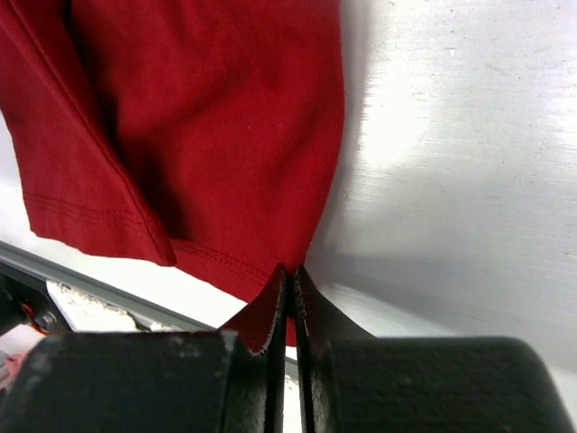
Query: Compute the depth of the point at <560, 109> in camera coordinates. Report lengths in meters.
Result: 0.082 m
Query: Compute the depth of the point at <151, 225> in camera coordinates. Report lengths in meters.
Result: 0.157 m
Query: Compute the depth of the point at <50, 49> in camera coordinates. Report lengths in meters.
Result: 0.128 m
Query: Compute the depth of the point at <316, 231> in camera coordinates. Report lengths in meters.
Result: 0.139 m
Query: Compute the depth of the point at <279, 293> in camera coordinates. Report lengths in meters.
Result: 0.109 m
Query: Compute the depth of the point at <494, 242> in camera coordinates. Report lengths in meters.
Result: 0.105 m
